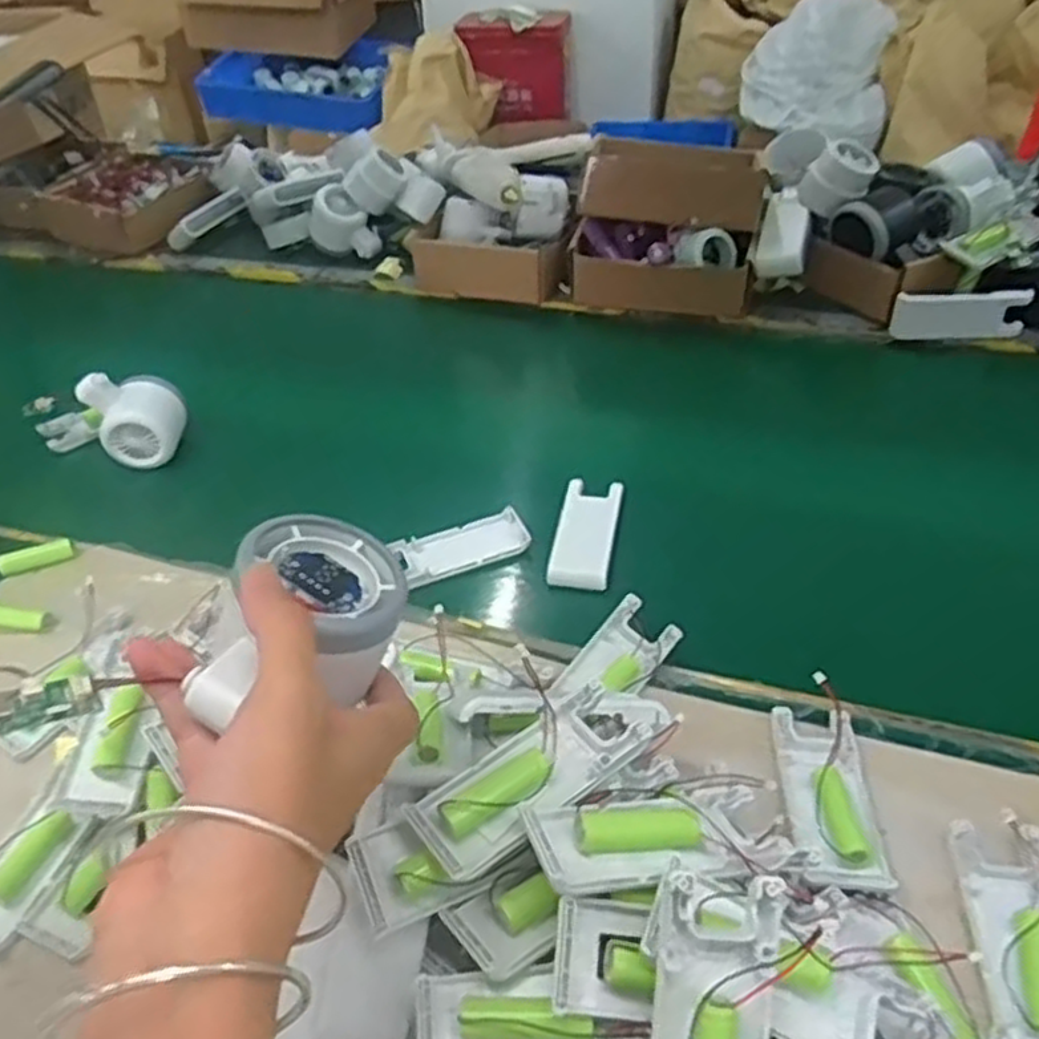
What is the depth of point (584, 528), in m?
0.613
